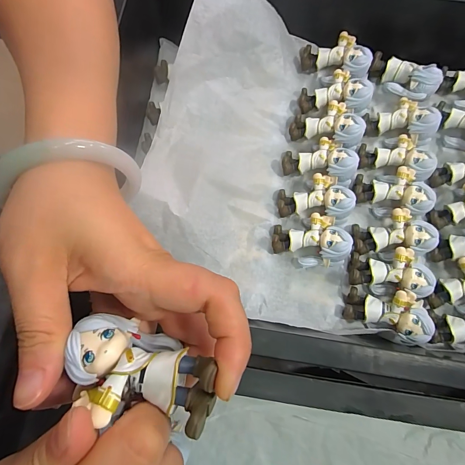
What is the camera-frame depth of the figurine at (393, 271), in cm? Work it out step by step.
Edge pixels: (349, 262), (436, 278)
Real size across the line of sight ~ 7.1 cm
Size in the image = sqrt((436 - 349)**2 + (278 - 262)**2) = 88 px
Focal length ~ 310 px
Distance = focal length * real size / size in the image = 310 * 7.1 / 88 = 25.0 cm
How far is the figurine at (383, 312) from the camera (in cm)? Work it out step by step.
Edge pixels: (345, 304), (434, 330)
Real size across the line of sight ~ 7.3 cm
Size in the image = sqrt((434 - 345)**2 + (330 - 304)**2) = 93 px
Distance = focal length * real size / size in the image = 310 * 7.3 / 93 = 24.3 cm
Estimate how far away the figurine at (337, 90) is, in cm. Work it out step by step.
Edge pixels: (301, 91), (374, 89)
Real size across the line of sight ~ 6.7 cm
Size in the image = sqrt((374 - 301)**2 + (91 - 89)**2) = 73 px
Distance = focal length * real size / size in the image = 310 * 6.7 / 73 = 28.5 cm
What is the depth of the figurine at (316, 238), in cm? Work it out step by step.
Edge pixels: (271, 240), (353, 240)
Real size across the line of sight ~ 6.7 cm
Size in the image = 353 - 271 = 82 px
Distance = focal length * real size / size in the image = 310 * 6.7 / 82 = 25.3 cm
